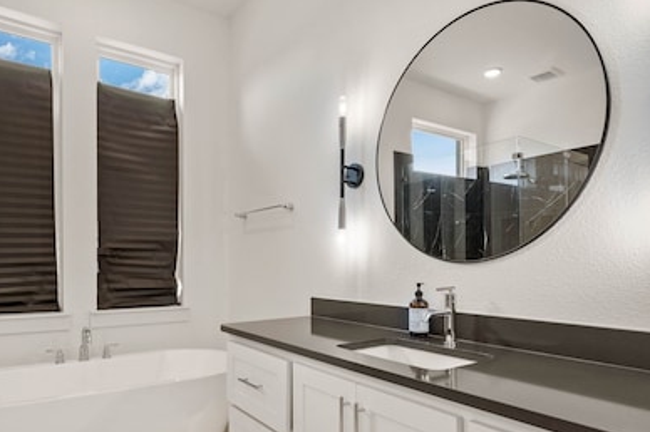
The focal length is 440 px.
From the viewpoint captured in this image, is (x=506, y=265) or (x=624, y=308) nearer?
(x=624, y=308)

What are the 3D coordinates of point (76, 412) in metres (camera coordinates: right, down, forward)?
(-1.10, 0.87, 1.75)

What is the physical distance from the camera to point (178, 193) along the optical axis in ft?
10.3

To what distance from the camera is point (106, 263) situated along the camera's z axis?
278 cm

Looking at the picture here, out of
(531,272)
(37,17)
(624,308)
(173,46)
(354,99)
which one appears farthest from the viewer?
(173,46)

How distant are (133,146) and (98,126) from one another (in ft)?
0.80

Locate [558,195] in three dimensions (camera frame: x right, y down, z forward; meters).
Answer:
(0.69, -0.05, 1.39)

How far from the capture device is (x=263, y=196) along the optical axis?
282 cm

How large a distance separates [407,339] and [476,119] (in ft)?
2.71

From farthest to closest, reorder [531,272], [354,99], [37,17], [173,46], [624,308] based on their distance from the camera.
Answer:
[173,46] → [37,17] → [354,99] → [531,272] → [624,308]

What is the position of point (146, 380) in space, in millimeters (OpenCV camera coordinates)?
(-1148, 1061, 2613)

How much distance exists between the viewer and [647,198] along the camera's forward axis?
3.96ft

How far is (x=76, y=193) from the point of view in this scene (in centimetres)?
268

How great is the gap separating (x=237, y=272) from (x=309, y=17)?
1675mm

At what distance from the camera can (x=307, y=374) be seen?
1358 mm

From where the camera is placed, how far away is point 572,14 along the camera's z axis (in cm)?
144

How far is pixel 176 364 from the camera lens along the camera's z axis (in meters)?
2.70

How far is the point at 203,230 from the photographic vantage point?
10.5ft

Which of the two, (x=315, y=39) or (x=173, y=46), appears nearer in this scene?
(x=315, y=39)

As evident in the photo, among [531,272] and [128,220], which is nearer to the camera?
[531,272]

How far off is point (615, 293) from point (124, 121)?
289 centimetres

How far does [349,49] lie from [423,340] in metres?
1.44

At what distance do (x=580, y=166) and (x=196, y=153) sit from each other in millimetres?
2547
